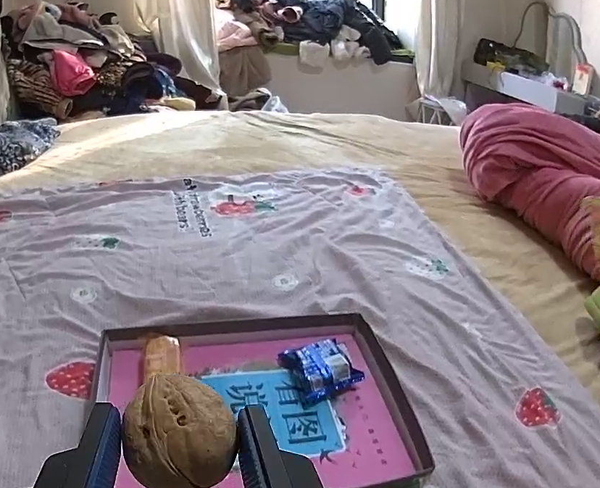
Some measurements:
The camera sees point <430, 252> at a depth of 29 inches.
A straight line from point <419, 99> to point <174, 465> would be 123 inches long.
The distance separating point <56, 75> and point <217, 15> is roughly 52 inches.
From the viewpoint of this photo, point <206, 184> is 36 inches away.
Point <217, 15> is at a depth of 97 inches.
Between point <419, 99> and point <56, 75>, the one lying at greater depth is point <419, 99>.
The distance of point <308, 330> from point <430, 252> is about 12 inches.
